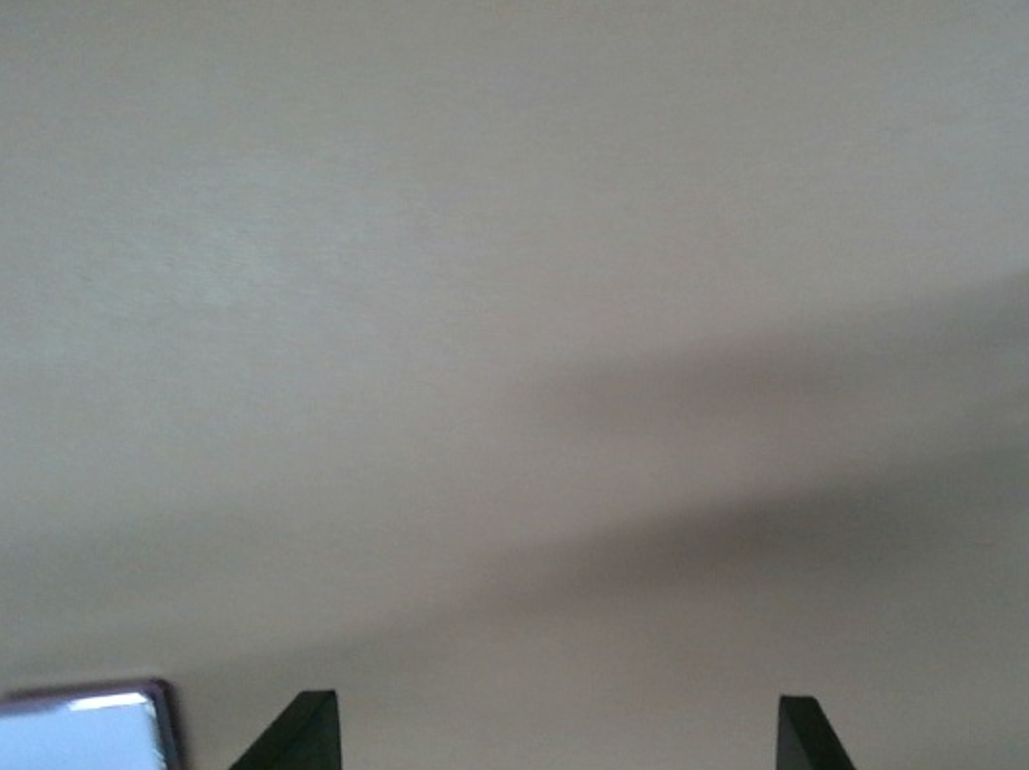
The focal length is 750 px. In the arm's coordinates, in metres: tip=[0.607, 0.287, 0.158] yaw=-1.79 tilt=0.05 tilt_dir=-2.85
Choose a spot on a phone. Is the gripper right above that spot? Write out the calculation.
Phone: at (81, 749)
Going straight down, the gripper lands at: (577, 523)
Gap right in the picture ≈ -0.211 m
Gap up in the picture ≈ -0.091 m
Picture right, in the arm's axes = (cos(yaw), sin(yaw)) = (cos(-1.79), sin(-1.79)) = (-0.217, -0.976)
Picture up, in the arm's axes = (-sin(yaw), cos(yaw)) = (0.976, -0.217)
Move = gap right * picture right + gap up * picture up = -0.211 * (-0.217, -0.976) + (-0.091) * (0.976, -0.217) = (-0.043, 0.226) m
Target = tip + move = (0.607, 0.287) + (-0.043, 0.226) = (0.564, 0.513) m
Distance to move = sqrt((-0.043)^2 + 0.226^2) = 0.230 m
Lined up (within 0.02 m)? 0.230 >= 0.02, so no
